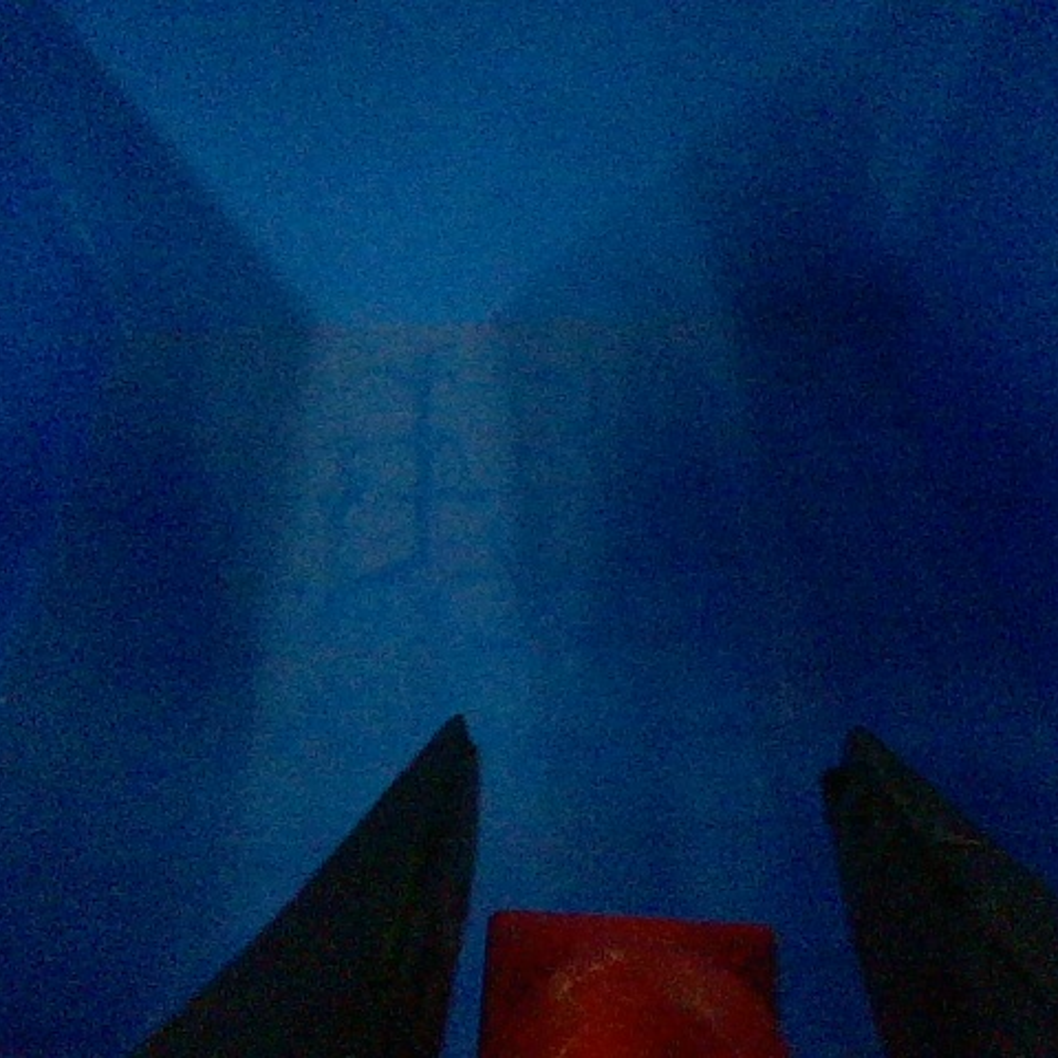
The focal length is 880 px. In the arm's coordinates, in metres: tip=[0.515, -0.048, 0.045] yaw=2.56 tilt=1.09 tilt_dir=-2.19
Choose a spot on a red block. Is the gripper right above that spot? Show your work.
Red block: pixel (627, 984)
Spot straight below the gripper: (572, 934)
Offset right in the image ≈ -0.005 m, ignoring height (the point only appears right of the landing spot because of the viewpoint)
Offset up in the image ≈ -0.026 m
Image right, in the arm's axes = (cos(yaw), sin(yaw)) = (cos(2.56), sin(2.56)) = (-0.836, 0.549)
Image up, in the arm's axes = (-sin(yaw), cos(yaw)) = (-0.549, -0.836)
Move = offset right × image right + offset up × image up = -0.005 × (-0.836, 0.549) + (-0.026) × (-0.549, -0.836) = (0.018, 0.019) m
Target = tip + move = (0.515, -0.048) + (0.018, 0.019) = (0.533, -0.029) m
Length of the move = √(0.018² + 0.019²) = 0.026 m
Lined up (within 0.02 m)? 0.026 ≥ 0.02, so no
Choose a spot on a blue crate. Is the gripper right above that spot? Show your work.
Blue crate: pixel (510, 329)
Spot straight below the gripper: (572, 934)
Offset right in the image ≈ -0.028 m
Offset up in the image ≈ 0.230 m
Image right, in the arm's axes = (cos(yaw), sin(yaw)) = (cos(2.56), sin(2.56)) = (-0.836, 0.549)
Image up, in the arm's axes = (-sin(yaw), cos(yaw)) = (-0.549, -0.836)
Move = offset right × image right + offset up × image up = -0.028 × (-0.836, 0.549) + 0.230 × (-0.549, -0.836) = (-0.103, -0.208) m
Target = tip + move = (0.515, -0.048) + (-0.103, -0.208) = (0.412, -0.256) m
Length of the move = √((-0.103)² + (-0.208)²) = 0.232 m
Lined up (within 0.02 m)? 0.232 ≥ 0.02, so no
